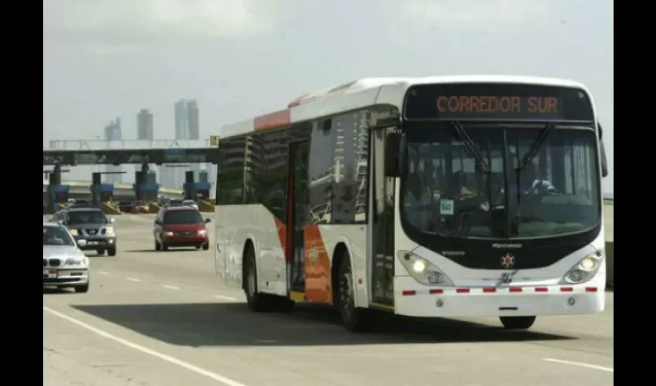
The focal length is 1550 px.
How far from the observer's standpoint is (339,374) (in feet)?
46.0

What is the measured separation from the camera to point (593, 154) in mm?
17719

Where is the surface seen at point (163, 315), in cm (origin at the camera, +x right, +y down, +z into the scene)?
(-248, 184, 2333)

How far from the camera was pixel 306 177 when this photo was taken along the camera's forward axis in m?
20.7

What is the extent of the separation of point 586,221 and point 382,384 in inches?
205

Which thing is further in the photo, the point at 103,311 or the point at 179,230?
the point at 179,230

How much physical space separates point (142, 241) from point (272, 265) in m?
50.3

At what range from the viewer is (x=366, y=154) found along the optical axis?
18.4 metres

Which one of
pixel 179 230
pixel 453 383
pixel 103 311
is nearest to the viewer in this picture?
pixel 453 383

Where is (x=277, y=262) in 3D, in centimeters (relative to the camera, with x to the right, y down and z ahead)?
(-72, 100, 2216)

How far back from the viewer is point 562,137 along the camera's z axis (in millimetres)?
17594

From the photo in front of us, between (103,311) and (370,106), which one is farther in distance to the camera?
(103,311)

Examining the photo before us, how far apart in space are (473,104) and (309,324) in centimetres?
484

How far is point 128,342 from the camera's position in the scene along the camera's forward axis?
59.6 feet

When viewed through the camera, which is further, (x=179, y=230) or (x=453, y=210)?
(x=179, y=230)

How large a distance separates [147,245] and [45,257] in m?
35.9

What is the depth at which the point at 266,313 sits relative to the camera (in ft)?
77.7

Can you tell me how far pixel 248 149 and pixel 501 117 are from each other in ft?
24.1

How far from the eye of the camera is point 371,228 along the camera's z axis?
18.1m

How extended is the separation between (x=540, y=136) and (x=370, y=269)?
249 centimetres

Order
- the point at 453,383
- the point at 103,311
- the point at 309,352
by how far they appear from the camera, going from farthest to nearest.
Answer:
the point at 103,311
the point at 309,352
the point at 453,383

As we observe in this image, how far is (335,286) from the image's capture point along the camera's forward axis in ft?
63.4

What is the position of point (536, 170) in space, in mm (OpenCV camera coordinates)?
(2343, -255, 17422)
